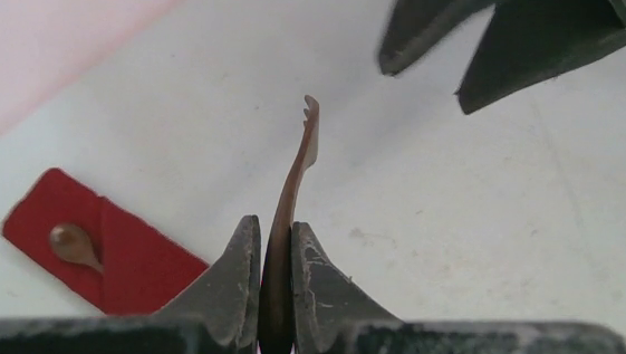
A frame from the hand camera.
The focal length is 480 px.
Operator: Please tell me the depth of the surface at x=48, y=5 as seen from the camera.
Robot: 553 millimeters
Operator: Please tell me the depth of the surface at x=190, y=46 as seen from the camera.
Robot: 605 millimeters
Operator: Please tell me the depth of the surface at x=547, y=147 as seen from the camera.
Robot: 417 millimeters
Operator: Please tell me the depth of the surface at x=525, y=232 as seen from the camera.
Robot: 386 millimeters
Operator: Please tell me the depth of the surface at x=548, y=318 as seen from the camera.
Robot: 351 millimeters
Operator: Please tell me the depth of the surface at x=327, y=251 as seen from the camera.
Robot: 416 millimeters
